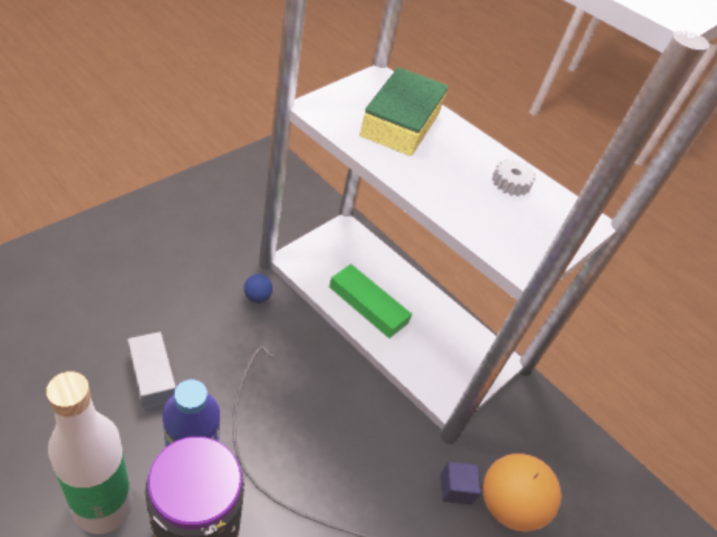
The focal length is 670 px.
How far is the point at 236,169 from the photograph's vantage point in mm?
1031

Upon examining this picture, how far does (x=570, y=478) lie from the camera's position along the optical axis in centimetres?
78.2

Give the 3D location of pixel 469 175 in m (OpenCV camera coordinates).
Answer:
(0.113, -0.094, 0.697)

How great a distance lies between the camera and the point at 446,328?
2.880ft

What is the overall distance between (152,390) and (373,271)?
0.347 m

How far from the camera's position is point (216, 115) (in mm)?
2085

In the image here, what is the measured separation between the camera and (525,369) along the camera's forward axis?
858mm

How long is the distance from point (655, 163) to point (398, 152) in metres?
0.238

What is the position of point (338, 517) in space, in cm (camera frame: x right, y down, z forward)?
(-2.2, 26.4, 69.9)

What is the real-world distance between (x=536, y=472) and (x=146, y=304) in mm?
502

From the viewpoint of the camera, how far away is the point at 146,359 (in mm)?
742

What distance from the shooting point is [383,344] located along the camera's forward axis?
84.3 cm

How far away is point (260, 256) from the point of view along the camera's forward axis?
2.934ft

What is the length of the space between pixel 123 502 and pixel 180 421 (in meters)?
0.098
